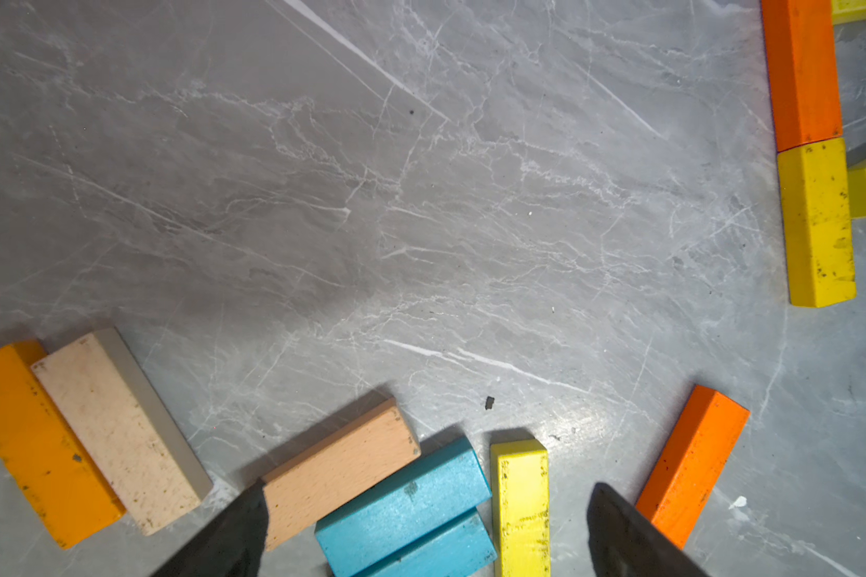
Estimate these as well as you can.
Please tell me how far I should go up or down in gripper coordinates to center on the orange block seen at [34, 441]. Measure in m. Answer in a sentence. In the end effector's frame, the vertical correction needed to align with the orange block seen at [34, 441] is 0.031 metres down.
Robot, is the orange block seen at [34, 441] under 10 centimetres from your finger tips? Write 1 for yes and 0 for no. 0
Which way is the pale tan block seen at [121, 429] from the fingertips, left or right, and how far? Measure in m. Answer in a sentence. Lining my fingers up with the pale tan block seen at [121, 429] takes a sideways move of 0.141 metres to the left.
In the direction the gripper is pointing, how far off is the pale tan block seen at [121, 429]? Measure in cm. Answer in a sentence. Projected onto the approach axis, the distance from the fingertips to the pale tan block seen at [121, 429] comes to 5.5 centimetres.
